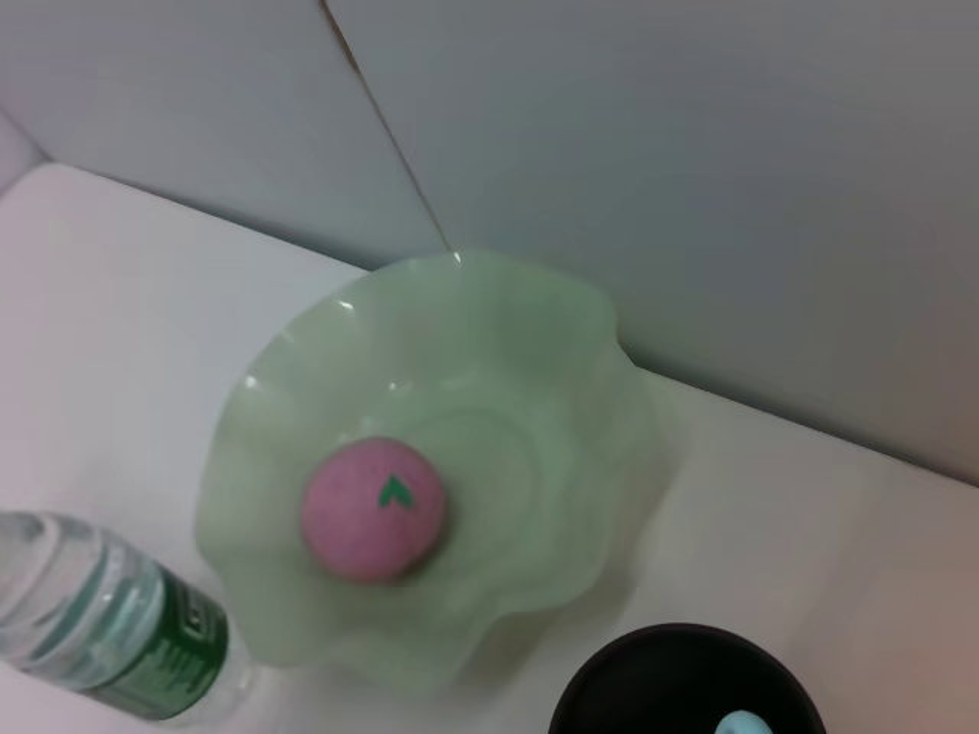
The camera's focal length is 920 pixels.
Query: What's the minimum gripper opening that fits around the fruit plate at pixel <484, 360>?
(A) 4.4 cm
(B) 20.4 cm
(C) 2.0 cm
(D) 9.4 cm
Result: B
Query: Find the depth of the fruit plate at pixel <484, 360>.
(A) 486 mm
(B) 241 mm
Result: A
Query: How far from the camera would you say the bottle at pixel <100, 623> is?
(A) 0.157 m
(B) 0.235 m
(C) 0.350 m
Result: C
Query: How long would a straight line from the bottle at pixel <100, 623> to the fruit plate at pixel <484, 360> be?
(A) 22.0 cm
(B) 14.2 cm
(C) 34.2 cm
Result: A
